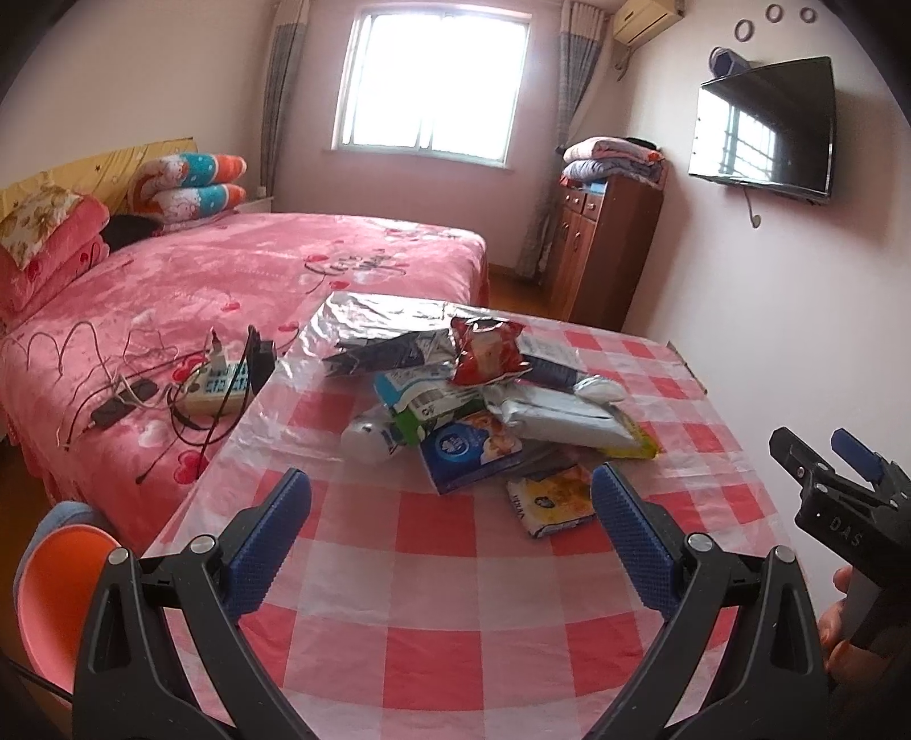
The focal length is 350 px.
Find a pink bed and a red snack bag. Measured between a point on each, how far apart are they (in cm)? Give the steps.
Pink bed: at (226, 284), depth ~ 78.9 cm
Red snack bag: at (486, 351), depth ~ 30.6 cm
Difference across the image ~ 67.6 cm
Depth difference = 78.9 - 30.6 = 48.3 cm
Distance = sqrt(difference across the image**2 + depth difference**2) = sqrt(67.6**2 + 48.3**2) = 83.1 cm
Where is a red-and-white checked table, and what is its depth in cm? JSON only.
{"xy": [434, 575], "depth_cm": 20.4}
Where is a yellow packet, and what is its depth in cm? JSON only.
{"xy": [556, 498], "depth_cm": 25.7}
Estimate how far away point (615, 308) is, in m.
1.660
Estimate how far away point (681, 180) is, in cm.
112.8
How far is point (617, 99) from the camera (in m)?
1.768
